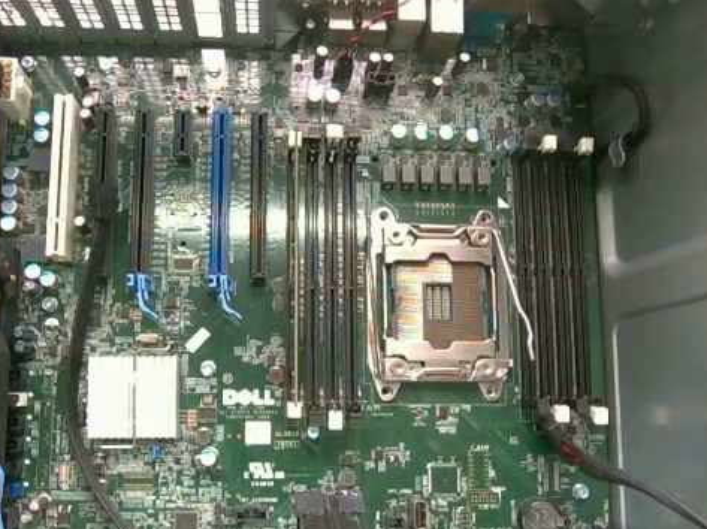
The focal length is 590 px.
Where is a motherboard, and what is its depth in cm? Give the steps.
Position in the image: (343, 304)
Endpoints: (17, 321), (597, 299)
Size in the image = sqrt((597 - 17)^2 + (321 - 299)^2) = 580 px
Actual size: about 31.1 cm
Distance from the camera = focal length * actual size / size in the image = 590 * 31.1 / 580 = 31.6 cm
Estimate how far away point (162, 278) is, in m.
0.310
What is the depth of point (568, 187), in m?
0.326
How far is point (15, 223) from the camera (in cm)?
30.2
